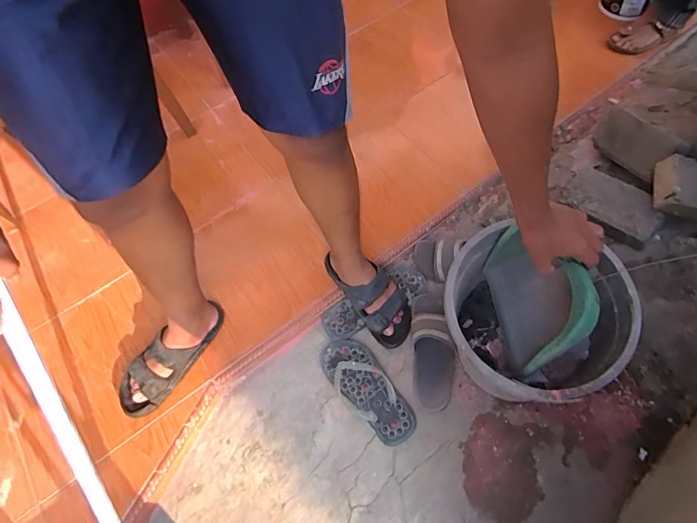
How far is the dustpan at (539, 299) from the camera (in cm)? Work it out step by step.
Edge pixels: (513, 224), (552, 362)
Physical size ≈ 25.1 cm
Apparent size = sqrt((552 - 513)^2 + (362 - 224)^2) = 143 px
Focal length ≈ 430 px
Distance = focal length * physical size / apparent size = 430 * 25.1 / 143 = 75.5 cm
